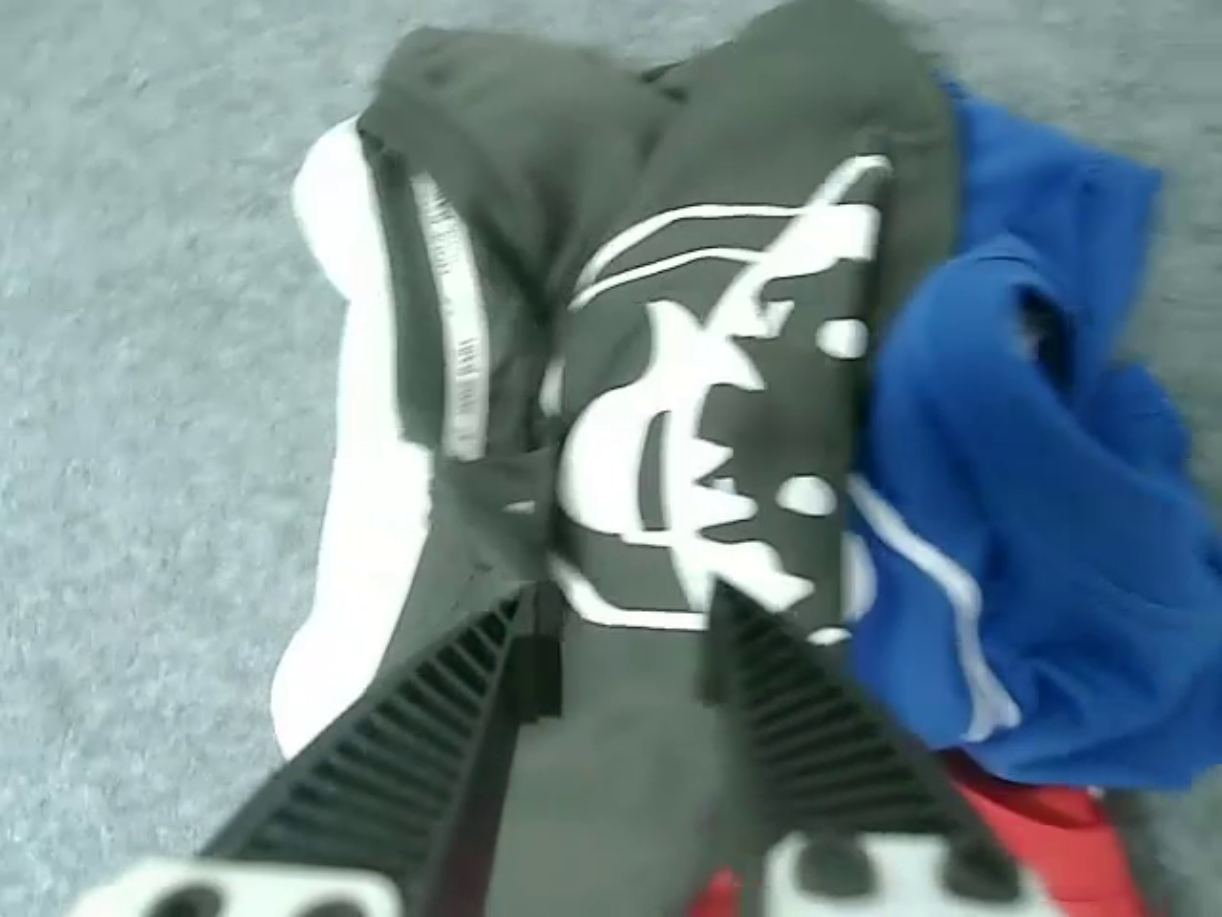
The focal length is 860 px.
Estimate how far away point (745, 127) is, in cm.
22.8
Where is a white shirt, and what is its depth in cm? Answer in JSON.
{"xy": [363, 516], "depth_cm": 24.5}
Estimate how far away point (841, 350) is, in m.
0.21
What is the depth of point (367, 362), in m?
0.24
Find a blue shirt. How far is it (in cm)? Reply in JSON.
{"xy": [1033, 516], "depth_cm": 17.9}
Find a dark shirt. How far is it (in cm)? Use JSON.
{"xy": [764, 342], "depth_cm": 20.9}
